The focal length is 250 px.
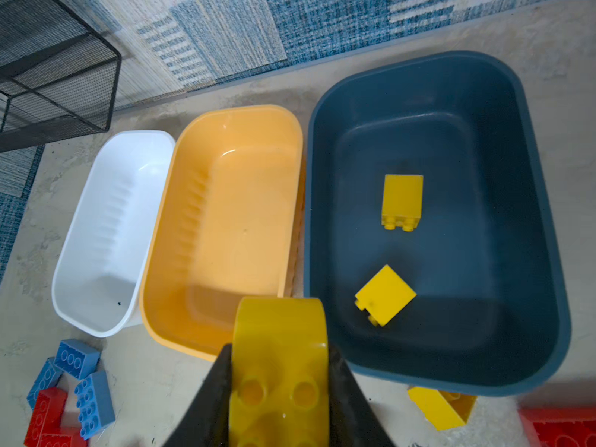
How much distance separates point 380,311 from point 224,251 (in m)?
0.191

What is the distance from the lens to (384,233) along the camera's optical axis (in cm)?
26.2

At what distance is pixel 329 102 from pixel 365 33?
0.161m

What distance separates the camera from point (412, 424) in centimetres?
22.5

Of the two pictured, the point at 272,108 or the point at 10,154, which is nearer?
the point at 272,108

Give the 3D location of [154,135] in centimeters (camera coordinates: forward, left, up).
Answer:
(32.0, 19.3, 11.0)

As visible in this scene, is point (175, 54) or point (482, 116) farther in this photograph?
point (175, 54)

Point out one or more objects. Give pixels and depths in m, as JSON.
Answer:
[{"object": "yellow lego", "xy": [278, 325], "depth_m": 0.089}, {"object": "teal tub", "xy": [505, 162], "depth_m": 0.214}]

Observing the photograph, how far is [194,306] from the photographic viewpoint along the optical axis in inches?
11.97

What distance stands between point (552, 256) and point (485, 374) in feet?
0.271

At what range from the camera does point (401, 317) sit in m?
0.241

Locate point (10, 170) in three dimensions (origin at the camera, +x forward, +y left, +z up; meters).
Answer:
(0.522, 0.661, 0.113)

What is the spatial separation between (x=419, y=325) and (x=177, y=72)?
1.568ft

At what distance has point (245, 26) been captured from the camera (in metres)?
0.332

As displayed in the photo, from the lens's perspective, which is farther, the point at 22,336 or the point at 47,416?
the point at 22,336

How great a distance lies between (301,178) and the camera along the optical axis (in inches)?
9.48

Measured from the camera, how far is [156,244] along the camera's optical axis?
0.886ft

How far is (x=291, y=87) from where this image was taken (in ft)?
1.138
